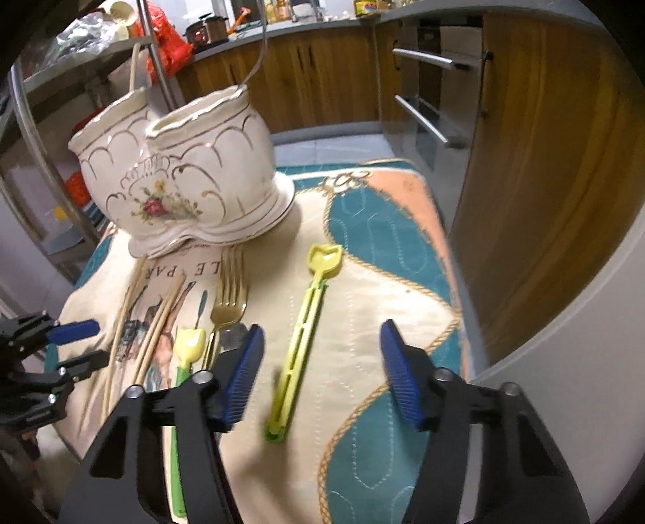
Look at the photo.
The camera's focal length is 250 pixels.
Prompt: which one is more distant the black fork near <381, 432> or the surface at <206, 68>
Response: Not in this picture.

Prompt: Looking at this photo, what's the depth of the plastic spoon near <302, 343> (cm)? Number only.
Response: 14.1

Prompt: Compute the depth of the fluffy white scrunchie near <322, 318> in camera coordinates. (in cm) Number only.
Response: Fluffy white scrunchie not found.

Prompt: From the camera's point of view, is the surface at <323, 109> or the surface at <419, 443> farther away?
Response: surface at <323, 109>

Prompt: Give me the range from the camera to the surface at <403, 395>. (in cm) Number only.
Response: 8.2

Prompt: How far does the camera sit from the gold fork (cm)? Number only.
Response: 16.8

